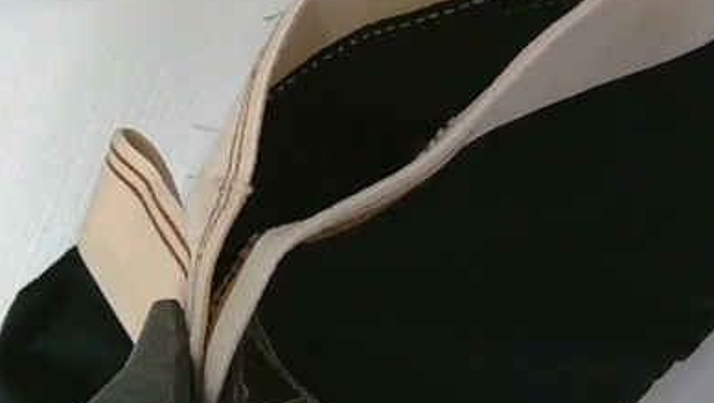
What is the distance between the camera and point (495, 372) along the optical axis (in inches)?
8.45

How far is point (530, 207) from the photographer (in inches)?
8.12

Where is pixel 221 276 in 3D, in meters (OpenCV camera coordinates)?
(-0.021, 0.012, 0.120)

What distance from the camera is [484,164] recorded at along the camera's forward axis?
19.9cm

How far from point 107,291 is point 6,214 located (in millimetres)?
155

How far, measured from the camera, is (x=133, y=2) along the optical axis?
0.947 feet

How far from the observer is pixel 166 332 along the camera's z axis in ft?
0.39

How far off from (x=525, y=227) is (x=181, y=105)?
13.3cm

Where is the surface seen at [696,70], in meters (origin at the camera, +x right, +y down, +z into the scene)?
(0.077, -0.030, 0.202)

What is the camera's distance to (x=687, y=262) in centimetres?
21.1

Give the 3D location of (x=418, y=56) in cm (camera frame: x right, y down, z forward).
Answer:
(1.0, -2.6, 14.6)

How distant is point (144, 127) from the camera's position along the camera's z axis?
0.28 meters

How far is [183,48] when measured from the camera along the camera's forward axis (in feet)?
0.93

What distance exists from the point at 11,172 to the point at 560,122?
21.0 centimetres

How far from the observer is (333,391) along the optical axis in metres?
0.20
